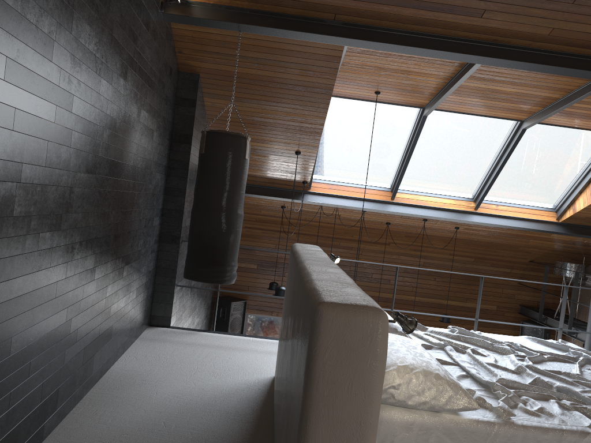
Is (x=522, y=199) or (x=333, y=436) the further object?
(x=522, y=199)

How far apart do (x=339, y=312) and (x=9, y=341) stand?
1.49 m

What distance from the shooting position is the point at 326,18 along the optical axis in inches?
170

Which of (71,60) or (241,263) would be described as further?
(241,263)

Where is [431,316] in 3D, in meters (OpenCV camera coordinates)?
(2.70, 1.91, 10.13)

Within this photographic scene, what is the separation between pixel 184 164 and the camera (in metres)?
5.26

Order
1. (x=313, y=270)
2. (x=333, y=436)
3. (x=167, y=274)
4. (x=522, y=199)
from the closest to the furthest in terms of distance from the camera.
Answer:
(x=333, y=436) → (x=313, y=270) → (x=167, y=274) → (x=522, y=199)

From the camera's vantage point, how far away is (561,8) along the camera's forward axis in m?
3.96

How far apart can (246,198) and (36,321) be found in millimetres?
5947

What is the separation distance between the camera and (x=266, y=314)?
10006mm

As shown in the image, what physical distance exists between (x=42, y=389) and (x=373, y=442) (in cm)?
184

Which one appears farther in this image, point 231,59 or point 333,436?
point 231,59

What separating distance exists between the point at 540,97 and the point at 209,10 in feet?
12.6

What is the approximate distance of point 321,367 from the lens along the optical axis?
1594 mm

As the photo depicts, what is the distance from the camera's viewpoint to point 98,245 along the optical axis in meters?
3.25

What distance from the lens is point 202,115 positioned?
570 centimetres

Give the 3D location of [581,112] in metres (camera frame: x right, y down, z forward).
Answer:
(3.43, -1.29, 6.15)

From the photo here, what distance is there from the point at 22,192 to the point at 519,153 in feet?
22.1

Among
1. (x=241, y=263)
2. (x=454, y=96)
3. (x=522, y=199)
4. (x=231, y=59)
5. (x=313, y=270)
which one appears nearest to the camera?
(x=313, y=270)

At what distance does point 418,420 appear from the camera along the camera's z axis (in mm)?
2047

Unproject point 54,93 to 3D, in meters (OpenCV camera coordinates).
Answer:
(-1.10, -0.58, 2.34)

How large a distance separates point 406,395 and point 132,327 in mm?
3069

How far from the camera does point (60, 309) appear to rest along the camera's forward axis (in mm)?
2736
